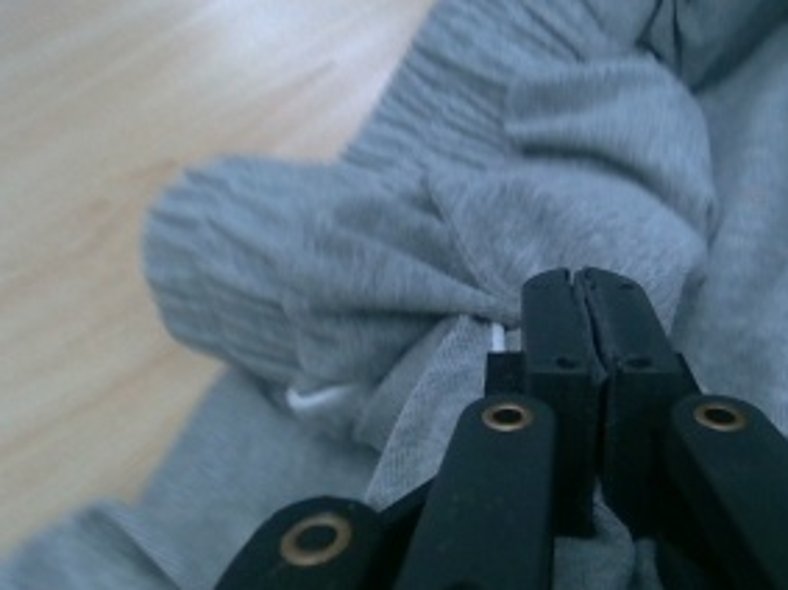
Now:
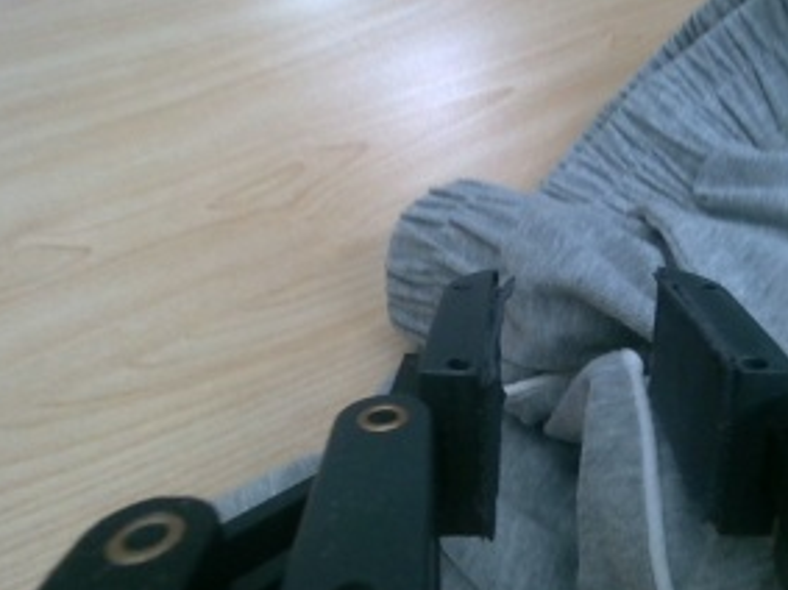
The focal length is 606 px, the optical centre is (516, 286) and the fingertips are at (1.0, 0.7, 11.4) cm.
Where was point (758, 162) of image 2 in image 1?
[562, 84]
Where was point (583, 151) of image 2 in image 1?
[382, 104]
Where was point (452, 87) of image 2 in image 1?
[272, 72]
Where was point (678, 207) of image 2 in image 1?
[488, 151]
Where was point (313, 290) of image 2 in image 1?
[115, 333]
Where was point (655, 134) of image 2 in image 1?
[455, 69]
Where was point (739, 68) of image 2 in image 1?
out of view
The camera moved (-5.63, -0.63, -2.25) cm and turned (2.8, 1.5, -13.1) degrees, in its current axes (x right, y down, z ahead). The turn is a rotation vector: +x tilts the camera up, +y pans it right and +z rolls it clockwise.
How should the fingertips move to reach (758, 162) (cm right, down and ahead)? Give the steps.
Same point in image 1: (562, 84)
Lens distortion: small
Without the rotation = (562, 84) rotated by (-2.8, -1.5, 13.1) degrees = (586, 130)
Disparity in x = 586 - 758 = -172 px
Pixels from centre = 586 - 516 = 70 px
Depth = (focal length * move right - pixels from centre * move ahead) / disparity = (606 * (-5.63) - 70 * (-2.25)) / (-172) = (-3411.78 - (-157.5)) / (-172) = -3254.28 / (-172) = 18.9 cm
Right of the camera = (x - centre x) * depth / focal length = (758 - 516) * 18.9 / 606 = 7.5 cm
Down from the camera = (y - centre y) * depth / focal length = (162 - 286) * 18.9 / 606 = -3.9 cm
Offset = (right, down, depth) - fingertips = (7.5, -3.9, 18.9) - (1.0, 0.7, 11.4) = (6.5, -4.6, 7.5) cm
Between the fingers? no
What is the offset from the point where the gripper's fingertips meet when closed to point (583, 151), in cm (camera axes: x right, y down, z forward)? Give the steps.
Same point in image 1: (382, 104)
Lens distortion: small
Without the rotation = (382, 104) rotated by (-2.8, -1.5, 13.1) degrees = (409, 108)
Disparity in x = 409 - 583 = -174 px
Pixels from centre = 409 - 516 = -107 px
Depth = (focal length * move right - pixels from centre * move ahead) / disparity = (606 * (-5.63) - (-107) * (-2.25)) / (-174) = (-3411.78 - 240.75) / (-174) = -3652.53 / (-174) = 21.0 cm
Right of the camera = (x - centre x) * depth / focal length = (583 - 516) * 21.0 / 606 = 2.3 cm
Down from the camera = (y - centre y) * depth / focal length = (151 - 286) * 21.0 / 606 = -4.7 cm
Offset = (right, down, depth) - fingertips = (2.3, -4.7, 21.0) - (1.0, 0.7, 11.4) = (1.3, -5.4, 9.6) cm
Between the fingers? no
